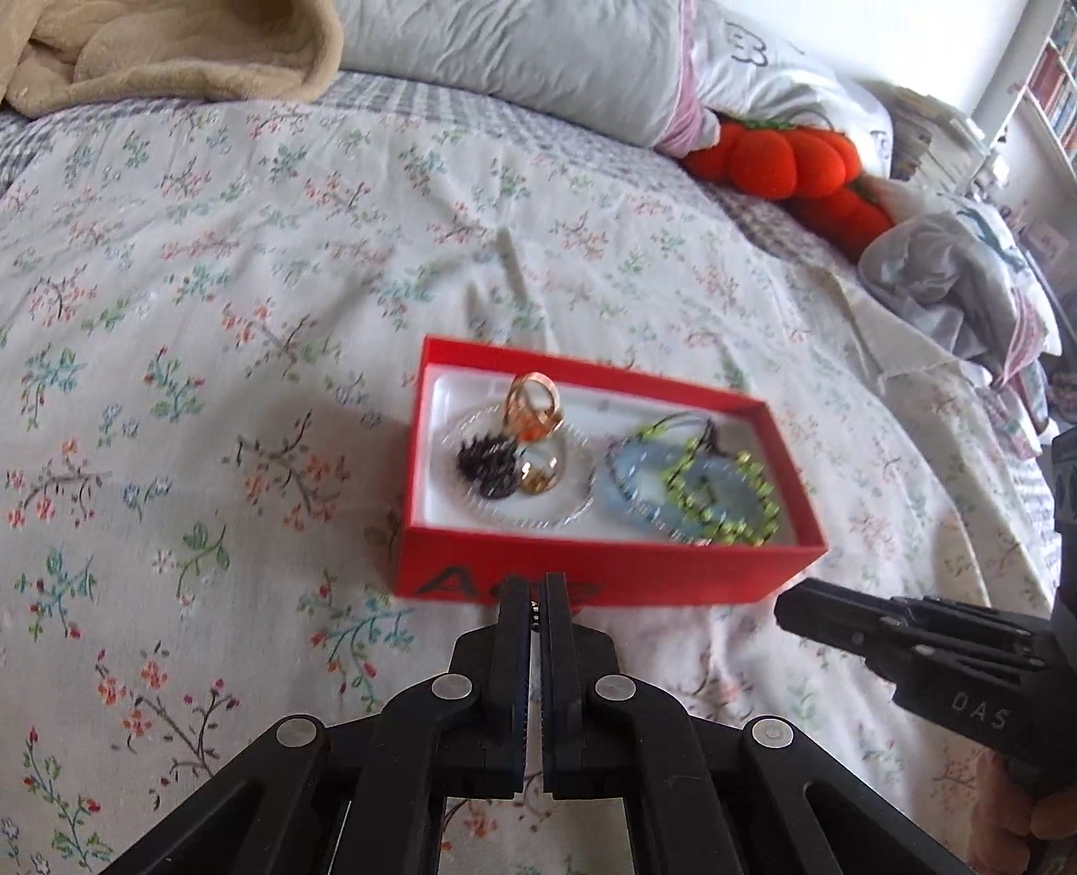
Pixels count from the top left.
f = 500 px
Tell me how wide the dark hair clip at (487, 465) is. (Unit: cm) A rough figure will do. 2cm
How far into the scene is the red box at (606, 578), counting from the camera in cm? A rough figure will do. 18cm
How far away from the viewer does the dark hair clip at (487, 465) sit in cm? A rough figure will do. 18cm
